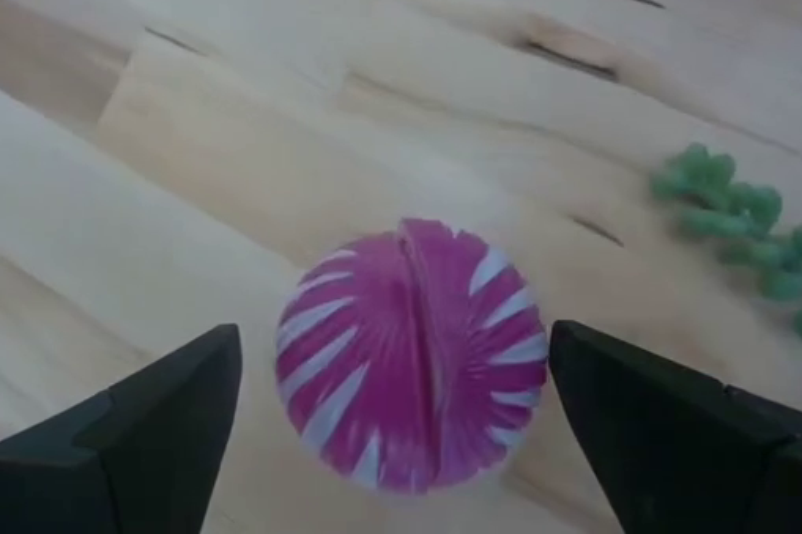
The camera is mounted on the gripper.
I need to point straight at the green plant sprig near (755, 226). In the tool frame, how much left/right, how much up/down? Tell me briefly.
Move 7.9 cm right and 2.2 cm up.

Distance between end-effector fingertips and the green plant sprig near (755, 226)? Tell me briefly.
I'd put it at 8.3 cm.

